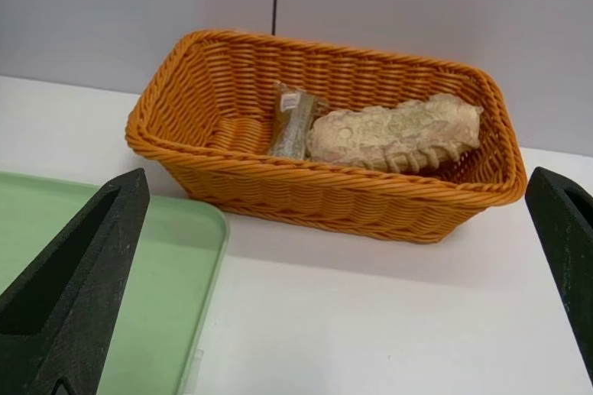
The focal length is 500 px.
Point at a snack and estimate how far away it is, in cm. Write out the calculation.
Location: (406, 138)
Opposite edges: (309, 152), (479, 125)
Size in pixels = sqrt((479 - 309)^2 + (152 - 125)^2) = 172 px
Actual size: about 14.1 cm
Depth = focal length * actual size / size in pixels = 500 * 14.1 / 172 = 41.0 cm
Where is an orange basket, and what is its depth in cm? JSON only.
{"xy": [199, 128], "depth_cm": 46.8}
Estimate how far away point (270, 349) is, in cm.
34.2
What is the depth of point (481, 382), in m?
0.336
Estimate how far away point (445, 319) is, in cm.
37.0
